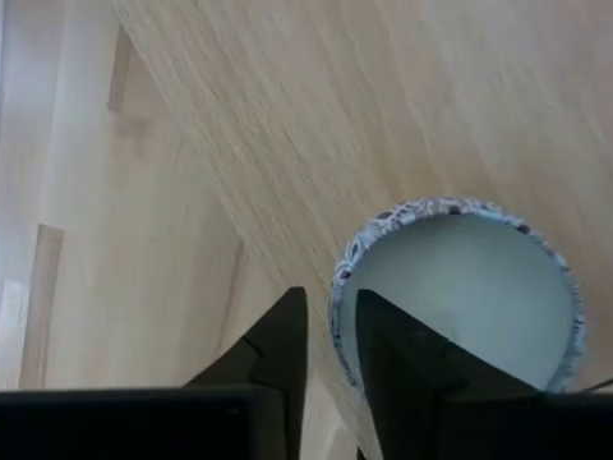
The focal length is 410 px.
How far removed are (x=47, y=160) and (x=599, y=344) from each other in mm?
346

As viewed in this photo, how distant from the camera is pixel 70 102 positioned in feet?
0.968

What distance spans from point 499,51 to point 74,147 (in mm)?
290

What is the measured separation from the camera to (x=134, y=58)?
284 mm

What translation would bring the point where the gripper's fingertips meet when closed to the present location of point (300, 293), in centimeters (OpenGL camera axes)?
(-0.9, 0.4, 0.7)

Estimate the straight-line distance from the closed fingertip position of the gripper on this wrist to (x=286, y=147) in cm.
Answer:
5.2

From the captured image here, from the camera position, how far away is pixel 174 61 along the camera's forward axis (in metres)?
0.131

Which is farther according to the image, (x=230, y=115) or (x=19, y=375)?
(x=19, y=375)

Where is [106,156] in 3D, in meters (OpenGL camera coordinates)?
(-0.146, 0.053, -0.296)

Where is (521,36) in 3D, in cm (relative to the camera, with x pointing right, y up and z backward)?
(6.0, 5.4, -11.6)

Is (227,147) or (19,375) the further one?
(19,375)

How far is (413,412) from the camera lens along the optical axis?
67 mm

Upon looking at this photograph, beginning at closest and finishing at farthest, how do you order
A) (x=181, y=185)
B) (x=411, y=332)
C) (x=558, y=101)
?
(x=411, y=332) → (x=558, y=101) → (x=181, y=185)

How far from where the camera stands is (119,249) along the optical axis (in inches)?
11.97

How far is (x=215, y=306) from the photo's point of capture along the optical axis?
0.980 ft

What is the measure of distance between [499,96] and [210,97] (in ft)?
0.285

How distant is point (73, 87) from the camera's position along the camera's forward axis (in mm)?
293

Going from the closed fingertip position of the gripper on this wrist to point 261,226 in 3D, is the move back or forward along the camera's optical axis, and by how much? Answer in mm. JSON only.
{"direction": "forward", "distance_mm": 24}

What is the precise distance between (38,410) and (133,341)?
307 mm

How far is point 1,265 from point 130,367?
0.437ft

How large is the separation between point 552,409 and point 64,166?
1.115ft

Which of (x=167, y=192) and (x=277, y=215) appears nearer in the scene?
(x=277, y=215)

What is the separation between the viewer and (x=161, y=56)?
132 millimetres

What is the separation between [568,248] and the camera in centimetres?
12.1

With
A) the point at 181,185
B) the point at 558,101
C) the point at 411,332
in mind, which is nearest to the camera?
the point at 411,332

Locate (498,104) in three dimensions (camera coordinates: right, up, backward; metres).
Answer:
(0.055, 0.036, -0.119)

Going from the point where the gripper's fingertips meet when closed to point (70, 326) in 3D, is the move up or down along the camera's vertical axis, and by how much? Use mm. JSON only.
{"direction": "down", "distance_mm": 56}
